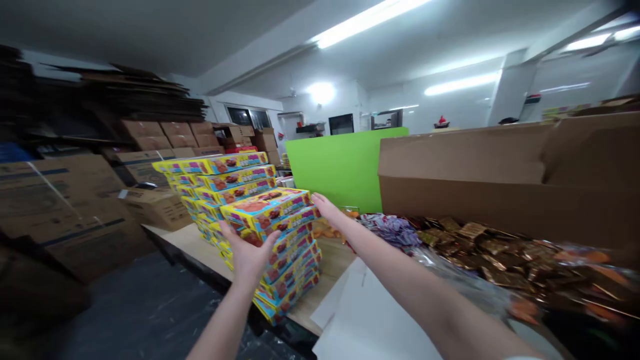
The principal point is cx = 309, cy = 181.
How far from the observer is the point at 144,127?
1.80 metres

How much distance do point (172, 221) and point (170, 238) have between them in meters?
0.13

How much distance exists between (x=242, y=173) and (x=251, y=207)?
14.2 cm

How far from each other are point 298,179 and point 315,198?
0.58 metres

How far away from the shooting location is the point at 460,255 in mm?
534

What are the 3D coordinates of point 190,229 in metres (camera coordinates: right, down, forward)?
(-0.763, 0.409, 1.016)

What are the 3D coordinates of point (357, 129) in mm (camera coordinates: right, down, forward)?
(1254, -1756, 4046)

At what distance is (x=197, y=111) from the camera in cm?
220.3

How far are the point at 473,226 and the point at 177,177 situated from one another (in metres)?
1.05

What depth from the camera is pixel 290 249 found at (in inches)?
15.95

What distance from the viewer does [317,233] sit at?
0.78 m

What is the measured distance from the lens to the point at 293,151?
0.86 m

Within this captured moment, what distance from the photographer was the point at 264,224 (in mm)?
335

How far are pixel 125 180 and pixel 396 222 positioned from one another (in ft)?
9.05

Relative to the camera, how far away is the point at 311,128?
4150 millimetres

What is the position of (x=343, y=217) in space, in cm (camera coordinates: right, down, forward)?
(7.2, 10.1, 32.9)

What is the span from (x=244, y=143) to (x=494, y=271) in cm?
298.1

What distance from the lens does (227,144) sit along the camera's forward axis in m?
2.51
